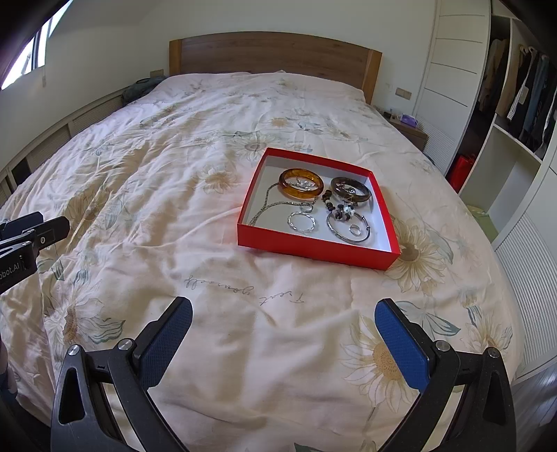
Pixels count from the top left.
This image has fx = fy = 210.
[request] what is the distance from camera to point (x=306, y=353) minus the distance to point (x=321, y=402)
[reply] Point (x=306, y=353) is farther by 3.2 cm.
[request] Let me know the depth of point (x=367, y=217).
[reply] Depth: 33.4 cm.
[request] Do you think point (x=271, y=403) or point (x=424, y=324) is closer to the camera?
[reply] Point (x=271, y=403) is in front.
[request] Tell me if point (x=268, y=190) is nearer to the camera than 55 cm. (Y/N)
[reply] Y.
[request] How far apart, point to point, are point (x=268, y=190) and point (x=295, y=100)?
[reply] The distance is about 83.5 cm.
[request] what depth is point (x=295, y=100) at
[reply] Somewhere near 91.3 cm.
